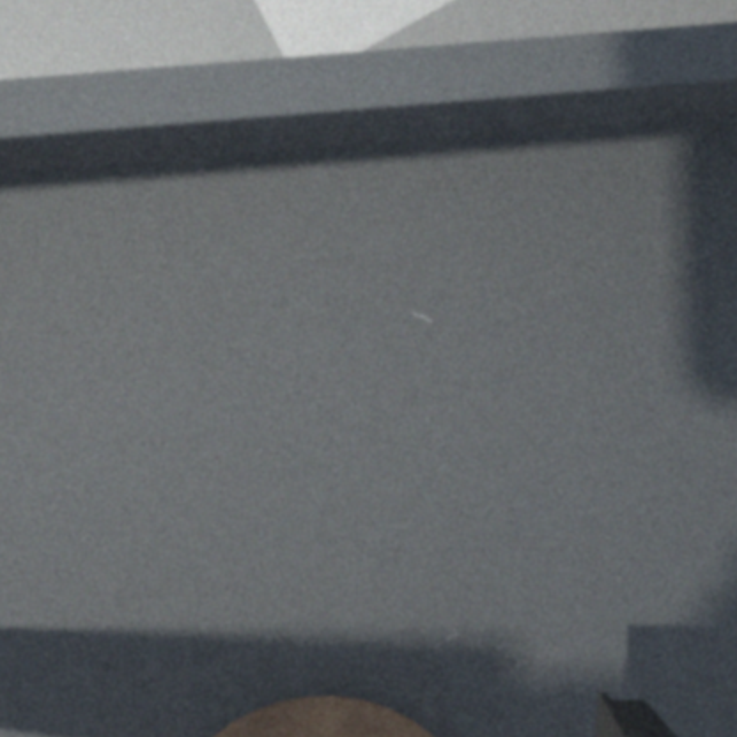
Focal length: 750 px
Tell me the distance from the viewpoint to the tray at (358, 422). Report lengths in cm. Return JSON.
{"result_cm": 9.4}

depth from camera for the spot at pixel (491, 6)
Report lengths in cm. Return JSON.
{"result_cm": 8.8}

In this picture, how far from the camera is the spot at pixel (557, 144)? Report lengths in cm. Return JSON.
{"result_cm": 8.9}

